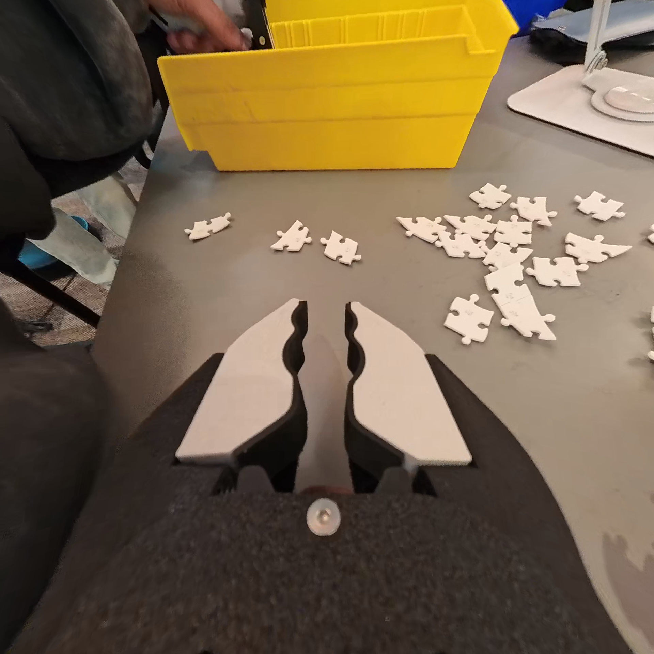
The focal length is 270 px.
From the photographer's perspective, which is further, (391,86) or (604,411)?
(391,86)

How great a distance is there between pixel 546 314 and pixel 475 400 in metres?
0.155

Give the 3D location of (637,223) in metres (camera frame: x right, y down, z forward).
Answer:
(0.255, -0.085, 0.225)

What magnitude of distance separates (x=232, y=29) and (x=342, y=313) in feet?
0.988

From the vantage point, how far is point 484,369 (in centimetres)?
17.4

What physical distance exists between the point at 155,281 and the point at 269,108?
0.189 metres

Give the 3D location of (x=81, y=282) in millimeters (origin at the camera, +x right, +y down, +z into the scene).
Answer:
(-1090, -197, 1218)

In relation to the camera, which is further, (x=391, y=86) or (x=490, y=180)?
(x=490, y=180)

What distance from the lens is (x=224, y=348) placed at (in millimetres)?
200

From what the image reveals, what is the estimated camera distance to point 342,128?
26.1cm

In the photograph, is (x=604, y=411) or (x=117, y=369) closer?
(x=604, y=411)

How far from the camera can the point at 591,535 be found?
5.06 inches

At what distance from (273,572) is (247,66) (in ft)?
1.041

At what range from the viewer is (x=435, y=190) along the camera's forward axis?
27.2 centimetres

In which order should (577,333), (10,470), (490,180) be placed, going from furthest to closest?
1. (490,180)
2. (577,333)
3. (10,470)

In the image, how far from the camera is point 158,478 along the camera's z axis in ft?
0.191

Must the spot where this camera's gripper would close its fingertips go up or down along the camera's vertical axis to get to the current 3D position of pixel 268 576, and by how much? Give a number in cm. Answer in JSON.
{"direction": "down", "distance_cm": 4.9}

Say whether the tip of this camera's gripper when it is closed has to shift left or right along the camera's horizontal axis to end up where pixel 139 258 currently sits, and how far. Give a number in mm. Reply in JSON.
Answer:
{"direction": "left", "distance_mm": 175}

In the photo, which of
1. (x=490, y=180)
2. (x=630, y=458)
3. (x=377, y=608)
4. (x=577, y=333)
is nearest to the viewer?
(x=377, y=608)

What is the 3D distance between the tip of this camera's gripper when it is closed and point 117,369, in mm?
165

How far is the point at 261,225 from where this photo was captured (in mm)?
267

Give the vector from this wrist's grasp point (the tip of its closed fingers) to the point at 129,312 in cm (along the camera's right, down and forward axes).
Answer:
(-16.0, -0.1, 8.1)

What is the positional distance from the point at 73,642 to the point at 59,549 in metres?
0.129

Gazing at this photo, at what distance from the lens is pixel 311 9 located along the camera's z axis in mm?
331

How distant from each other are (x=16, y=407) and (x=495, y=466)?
207mm

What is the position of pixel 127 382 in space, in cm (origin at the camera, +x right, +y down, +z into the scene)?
(-13.9, 3.8, 19.1)

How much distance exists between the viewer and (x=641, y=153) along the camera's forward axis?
0.272 meters
